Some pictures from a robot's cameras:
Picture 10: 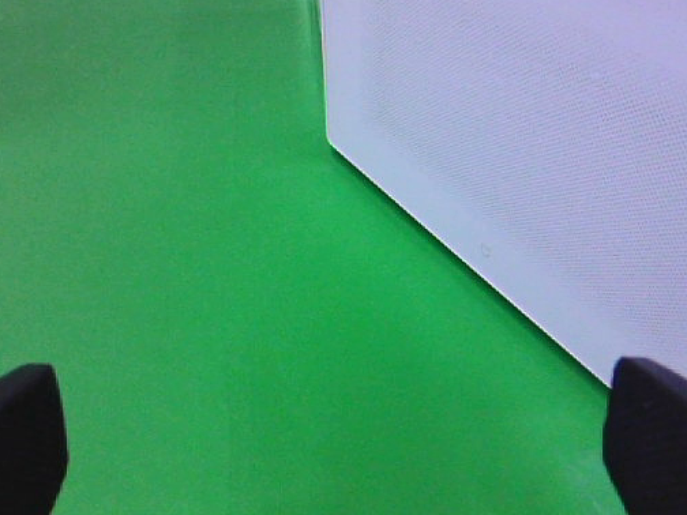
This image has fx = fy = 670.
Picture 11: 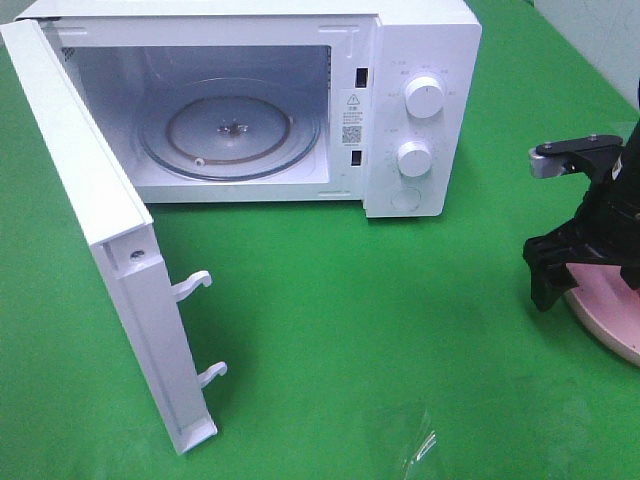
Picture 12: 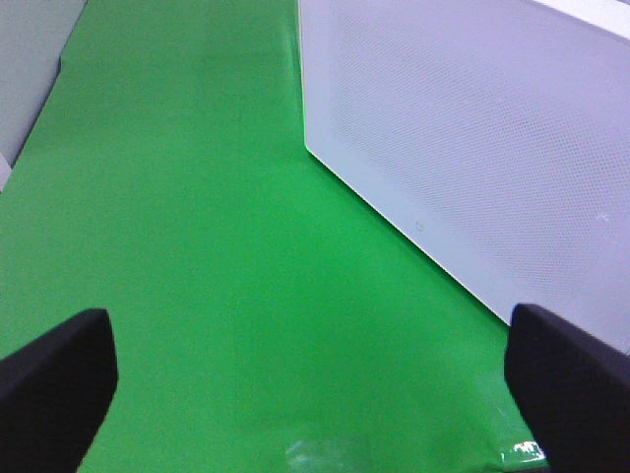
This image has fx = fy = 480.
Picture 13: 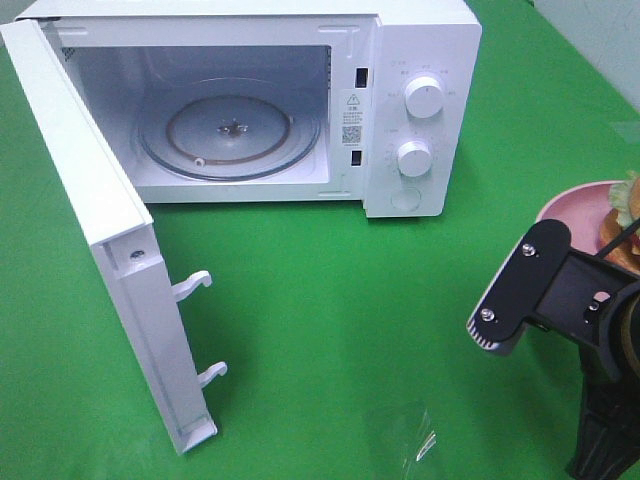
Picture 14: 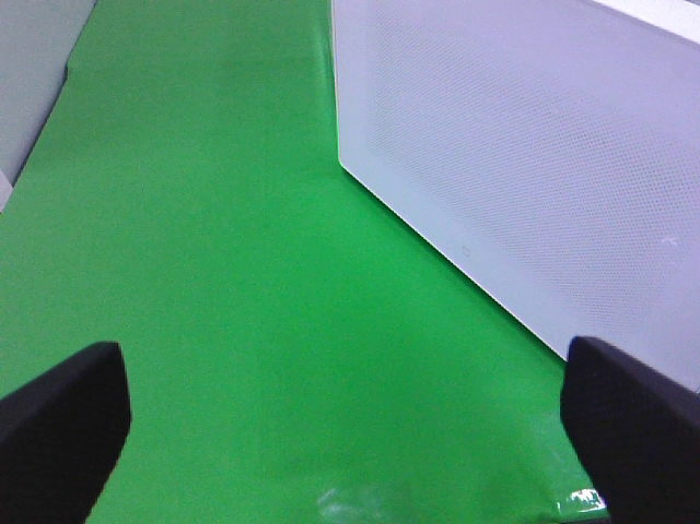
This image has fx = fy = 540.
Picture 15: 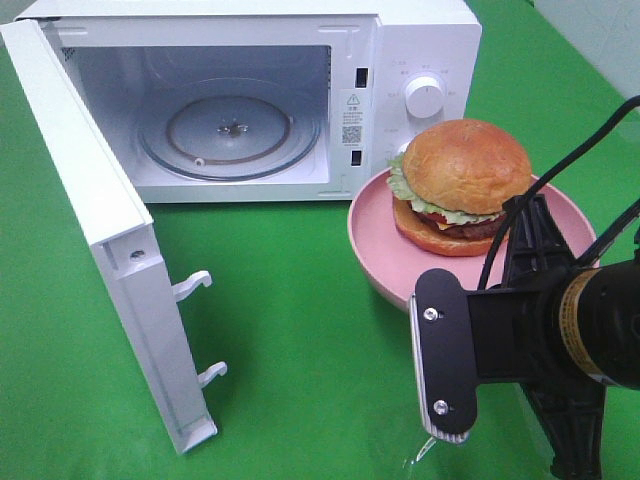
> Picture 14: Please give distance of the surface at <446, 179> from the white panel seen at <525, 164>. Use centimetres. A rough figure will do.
8 centimeters.
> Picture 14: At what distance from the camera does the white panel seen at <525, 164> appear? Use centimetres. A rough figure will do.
34 centimeters.
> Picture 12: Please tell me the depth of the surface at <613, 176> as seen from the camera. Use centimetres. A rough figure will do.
27 centimeters.
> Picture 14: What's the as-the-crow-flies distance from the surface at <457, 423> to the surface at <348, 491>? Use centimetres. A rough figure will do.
9 centimeters.
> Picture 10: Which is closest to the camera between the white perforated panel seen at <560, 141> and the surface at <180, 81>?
The white perforated panel seen at <560, 141>.
